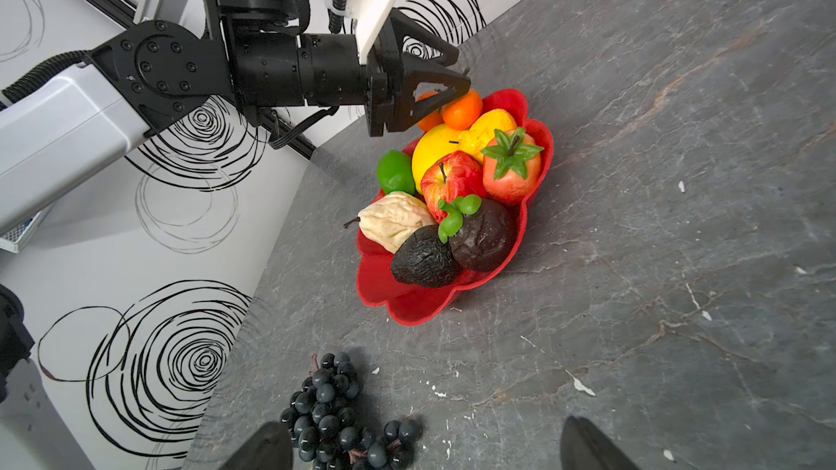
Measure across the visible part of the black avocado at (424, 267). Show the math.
True size ≈ 5.2 cm
Endpoints: (408, 238), (435, 287)
Apparent size = sqrt((435 - 408)^2 + (287 - 238)^2) = 56 px
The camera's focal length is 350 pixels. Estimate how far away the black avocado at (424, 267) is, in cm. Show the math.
Depth = focal length * true size / apparent size = 350 * 5.2 / 56 = 32.5 cm
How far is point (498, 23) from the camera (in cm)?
55.1
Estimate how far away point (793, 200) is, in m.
0.207
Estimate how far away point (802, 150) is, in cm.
21.4
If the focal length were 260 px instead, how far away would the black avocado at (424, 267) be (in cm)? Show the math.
Depth = focal length * true size / apparent size = 260 * 5.2 / 56 = 24.1 cm
